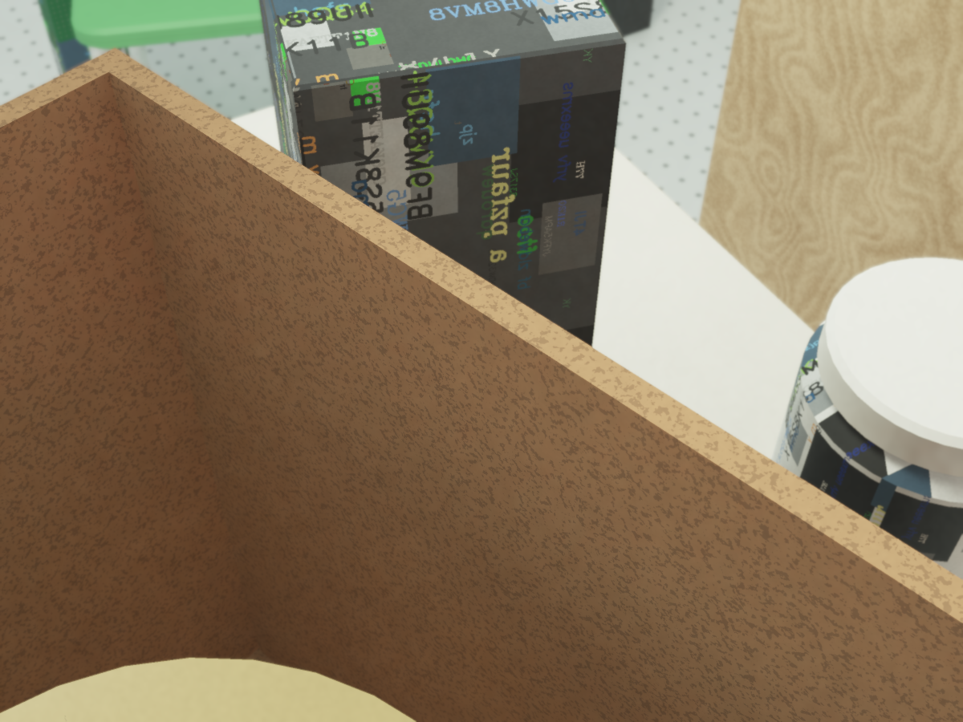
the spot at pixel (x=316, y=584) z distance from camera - 309 millimetres
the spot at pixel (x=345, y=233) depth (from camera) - 198 millimetres
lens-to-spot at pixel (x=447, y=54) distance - 250 millimetres
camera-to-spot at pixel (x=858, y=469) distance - 329 millimetres
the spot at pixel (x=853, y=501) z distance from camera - 338 millimetres
